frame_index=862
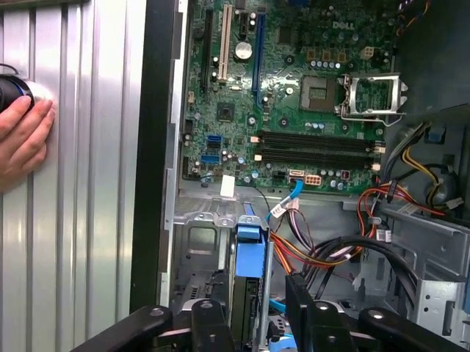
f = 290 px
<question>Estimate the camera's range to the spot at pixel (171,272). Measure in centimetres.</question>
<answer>23.3</answer>
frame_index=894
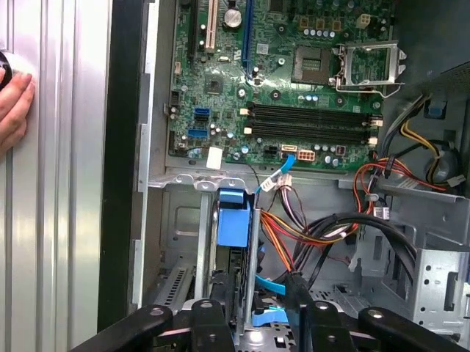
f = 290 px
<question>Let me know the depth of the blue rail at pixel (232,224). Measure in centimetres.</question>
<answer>20.5</answer>
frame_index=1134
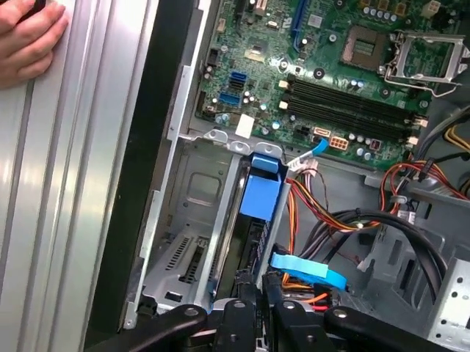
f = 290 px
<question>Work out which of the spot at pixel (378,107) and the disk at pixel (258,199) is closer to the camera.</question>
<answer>disk at pixel (258,199)</answer>
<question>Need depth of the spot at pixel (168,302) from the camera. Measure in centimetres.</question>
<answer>20.1</answer>
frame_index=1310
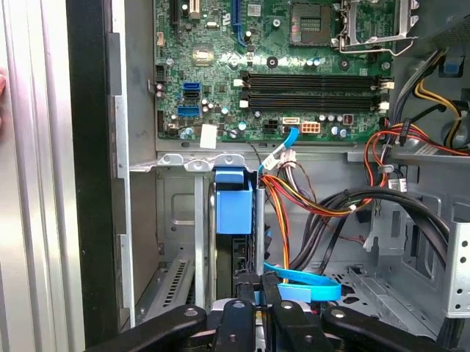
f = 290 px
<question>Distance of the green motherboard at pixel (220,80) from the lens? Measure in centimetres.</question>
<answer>30.3</answer>
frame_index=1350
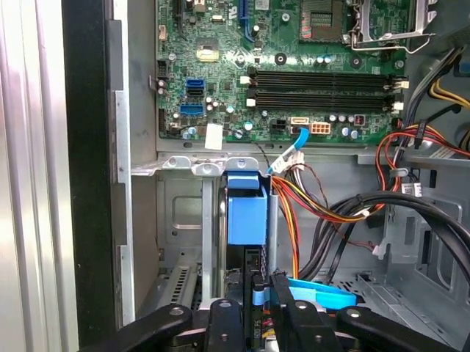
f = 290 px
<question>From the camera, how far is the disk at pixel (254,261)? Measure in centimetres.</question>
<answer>16.5</answer>
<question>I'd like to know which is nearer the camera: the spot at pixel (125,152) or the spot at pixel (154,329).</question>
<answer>spot at pixel (154,329)</answer>
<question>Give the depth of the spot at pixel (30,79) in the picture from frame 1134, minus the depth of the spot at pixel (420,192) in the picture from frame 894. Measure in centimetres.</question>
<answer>9.2</answer>
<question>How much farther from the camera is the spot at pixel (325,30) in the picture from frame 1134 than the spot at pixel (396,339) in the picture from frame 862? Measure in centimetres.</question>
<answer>21.6</answer>
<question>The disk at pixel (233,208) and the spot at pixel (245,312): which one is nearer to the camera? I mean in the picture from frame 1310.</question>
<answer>spot at pixel (245,312)</answer>
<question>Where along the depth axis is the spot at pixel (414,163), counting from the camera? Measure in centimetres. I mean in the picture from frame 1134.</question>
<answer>29.7</answer>
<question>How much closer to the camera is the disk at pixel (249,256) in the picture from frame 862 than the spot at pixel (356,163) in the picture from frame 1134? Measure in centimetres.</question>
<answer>10.7</answer>
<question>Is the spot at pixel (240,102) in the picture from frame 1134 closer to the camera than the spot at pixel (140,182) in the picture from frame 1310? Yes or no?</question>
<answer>No.</answer>
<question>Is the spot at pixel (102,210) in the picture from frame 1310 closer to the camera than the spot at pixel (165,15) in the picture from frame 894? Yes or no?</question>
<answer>Yes.</answer>
